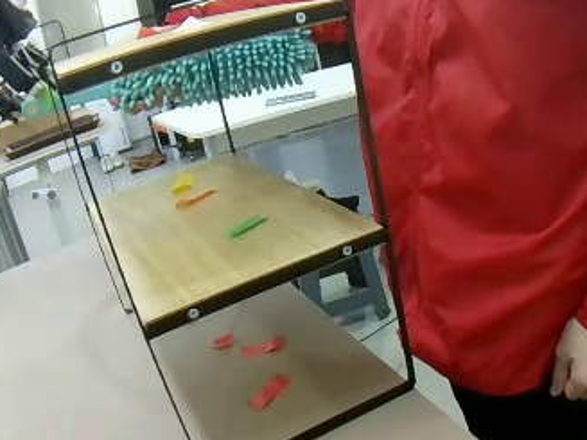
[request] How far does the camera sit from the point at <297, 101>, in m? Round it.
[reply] 2.07 meters.
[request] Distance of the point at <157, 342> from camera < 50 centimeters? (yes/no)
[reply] No.
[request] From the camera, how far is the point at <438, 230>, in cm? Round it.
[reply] 61 centimeters.
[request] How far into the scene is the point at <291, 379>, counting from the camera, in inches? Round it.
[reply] 25 inches.
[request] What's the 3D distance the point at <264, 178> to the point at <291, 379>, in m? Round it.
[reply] 0.22 meters.
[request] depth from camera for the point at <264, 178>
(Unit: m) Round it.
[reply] 0.71 meters.
